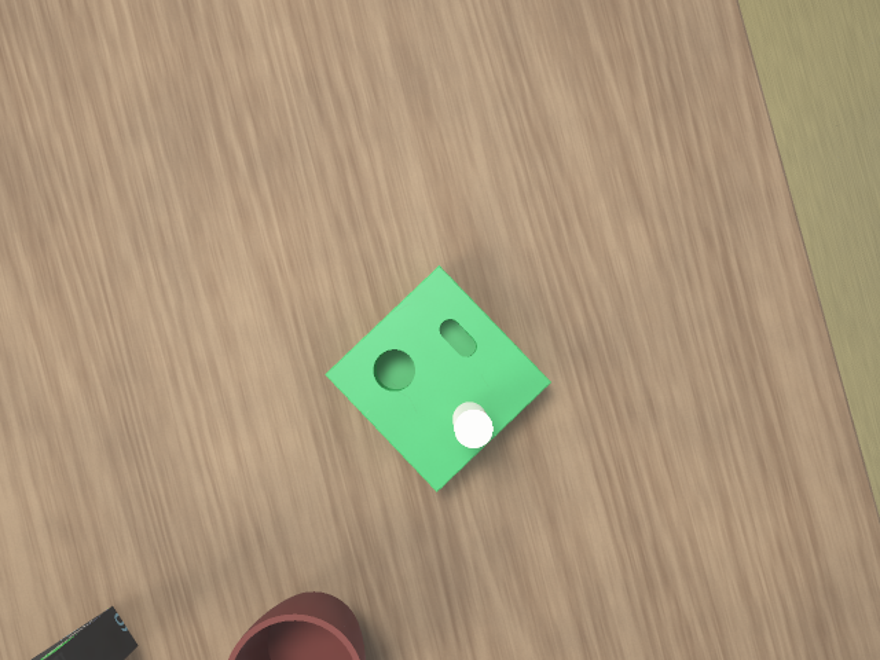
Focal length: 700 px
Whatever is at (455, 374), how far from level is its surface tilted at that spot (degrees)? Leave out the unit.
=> 0
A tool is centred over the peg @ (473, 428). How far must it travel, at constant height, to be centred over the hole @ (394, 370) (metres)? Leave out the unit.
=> 0.04
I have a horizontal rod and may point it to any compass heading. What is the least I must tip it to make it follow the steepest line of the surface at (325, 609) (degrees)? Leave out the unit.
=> 84
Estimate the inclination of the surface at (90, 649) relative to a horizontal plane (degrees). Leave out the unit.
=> 90
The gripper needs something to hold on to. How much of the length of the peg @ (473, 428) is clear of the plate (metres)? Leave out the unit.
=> 0.03
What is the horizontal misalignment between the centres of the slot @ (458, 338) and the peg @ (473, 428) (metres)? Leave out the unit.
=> 0.03
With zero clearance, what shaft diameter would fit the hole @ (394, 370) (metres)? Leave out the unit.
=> 0.02
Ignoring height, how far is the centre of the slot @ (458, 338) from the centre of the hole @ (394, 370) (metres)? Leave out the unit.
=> 0.03
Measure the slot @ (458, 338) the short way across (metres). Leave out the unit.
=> 0.01
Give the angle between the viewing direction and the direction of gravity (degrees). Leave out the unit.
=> 1
